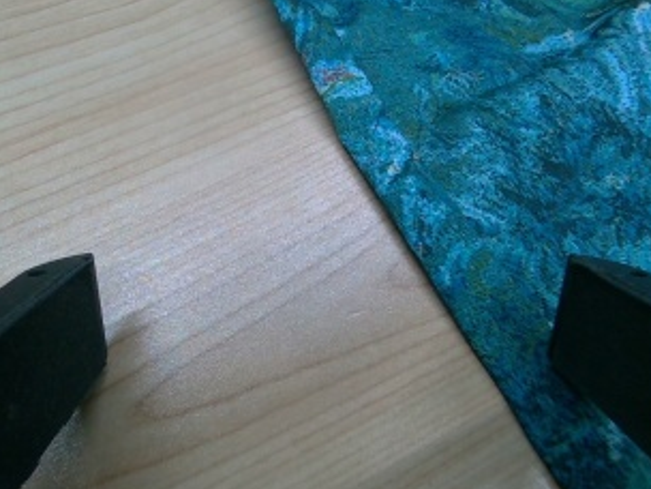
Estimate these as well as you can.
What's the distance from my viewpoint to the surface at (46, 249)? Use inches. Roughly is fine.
4 in
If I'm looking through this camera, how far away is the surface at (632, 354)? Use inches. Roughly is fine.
3 in
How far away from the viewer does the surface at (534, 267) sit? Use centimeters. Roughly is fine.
11 cm
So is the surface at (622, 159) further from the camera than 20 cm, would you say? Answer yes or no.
no
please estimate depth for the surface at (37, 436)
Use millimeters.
62 mm
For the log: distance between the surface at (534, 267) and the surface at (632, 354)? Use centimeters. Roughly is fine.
4 cm
